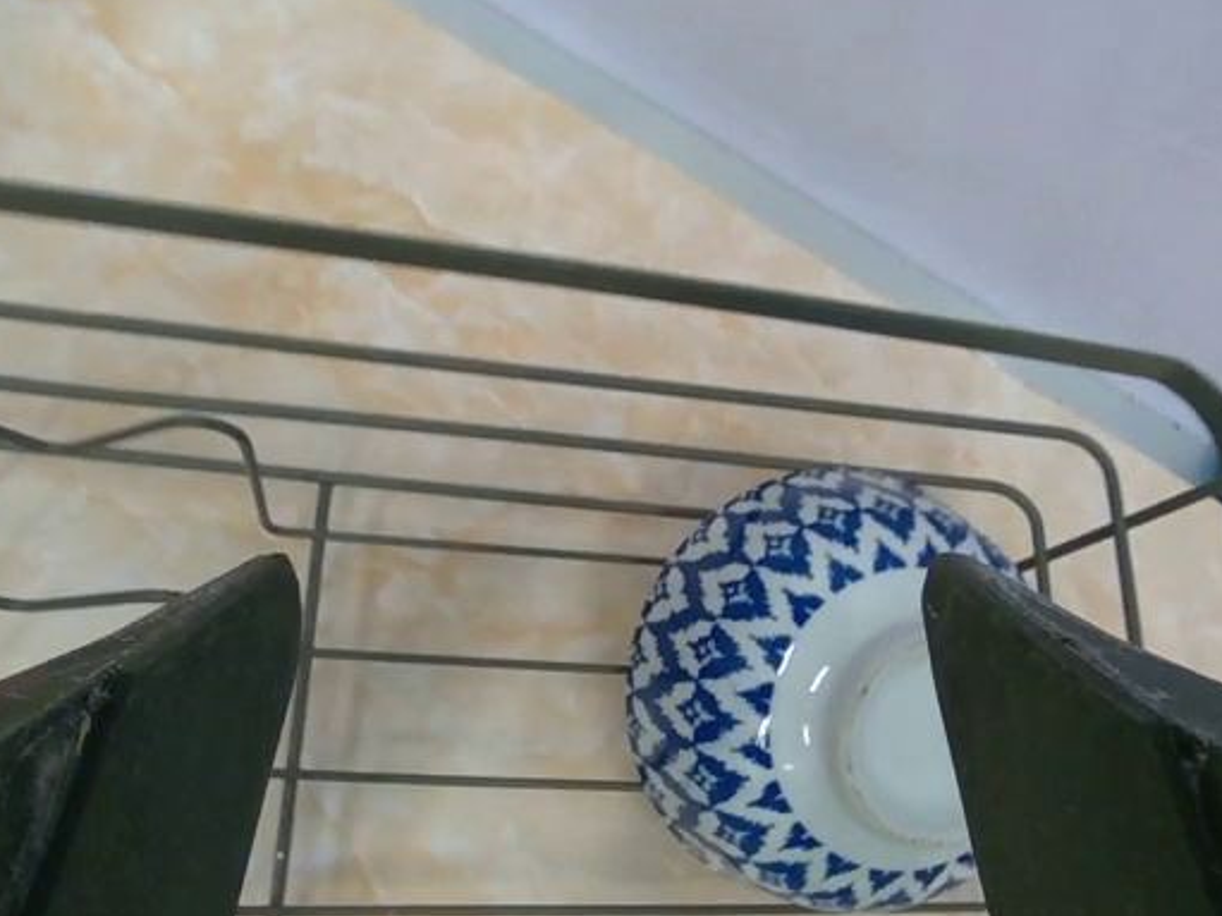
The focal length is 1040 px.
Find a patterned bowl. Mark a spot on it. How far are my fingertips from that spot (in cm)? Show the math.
Where the fingertips would meet: pixel (614, 580), depth ≈ 14.9 cm
Patterned bowl: pixel (785, 728), depth ≈ 23.0 cm
Ahead = object depth − fingertip depth = 23.0 − 14.9 = 8.1 cm
Right of the fingertips ≈ 3.6 cm
Down from the fingertips ≈ 4.4 cm
Total distance = √(ahead² + right² + down²) = √(8.1² + 3.6² + 4.4²) = 9.9 cm
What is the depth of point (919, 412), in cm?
35.8
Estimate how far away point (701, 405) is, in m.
0.338
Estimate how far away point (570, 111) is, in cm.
36.7
